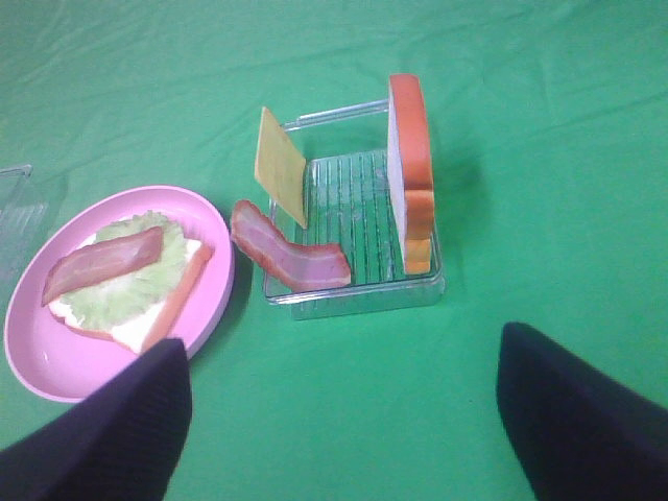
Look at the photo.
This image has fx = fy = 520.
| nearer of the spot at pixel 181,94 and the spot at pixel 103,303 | The spot at pixel 103,303. |
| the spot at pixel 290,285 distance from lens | 0.401 metres. |
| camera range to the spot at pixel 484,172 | 0.458 metres. |
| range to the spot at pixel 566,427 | 0.091 metres. |
